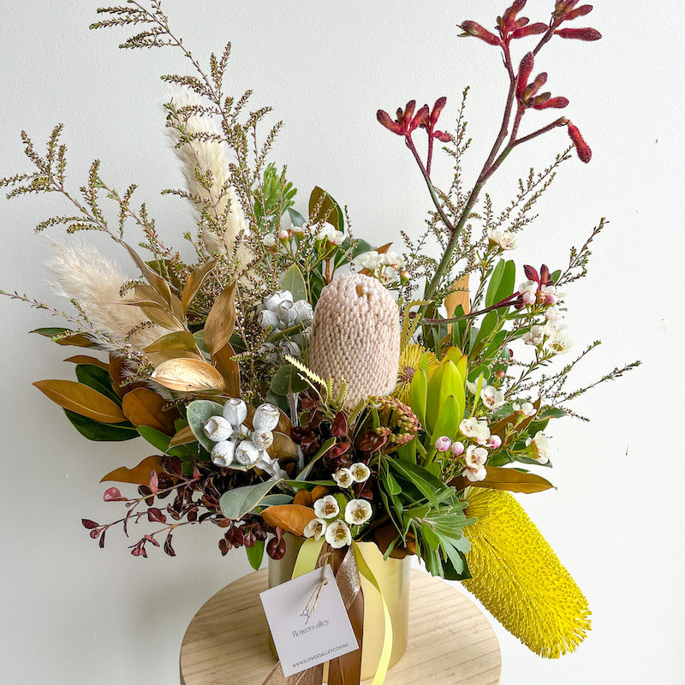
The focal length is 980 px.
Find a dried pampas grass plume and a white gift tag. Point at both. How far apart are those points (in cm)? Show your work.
Dried pampas grass plume: pixel (218, 184), depth: about 88.6 cm
White gift tag: pixel (307, 623), depth: about 83.9 cm
Gap in the image plane: about 39.3 cm
Depth gap = 88.6 - 83.9 = 4.7 cm
Distance = sqrt(gap in the image plane^2 + depth gap^2) = sqrt(39.3^2 + 4.7^2) = 39.6 cm
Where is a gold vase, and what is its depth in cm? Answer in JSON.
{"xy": [372, 601], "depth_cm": 87.2}
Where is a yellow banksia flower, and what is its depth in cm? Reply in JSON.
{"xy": [521, 575], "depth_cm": 84.3}
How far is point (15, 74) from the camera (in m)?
0.975
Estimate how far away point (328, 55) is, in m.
1.053
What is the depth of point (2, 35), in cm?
96.6
